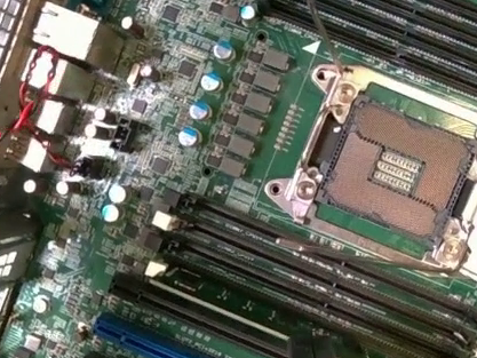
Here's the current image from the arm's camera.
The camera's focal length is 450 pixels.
[INFO] the processor chip @ (396, 173) width: 5.8 centimetres.
[INFO] the processor chip @ (396, 173) depth estimate: 20.3 centimetres.
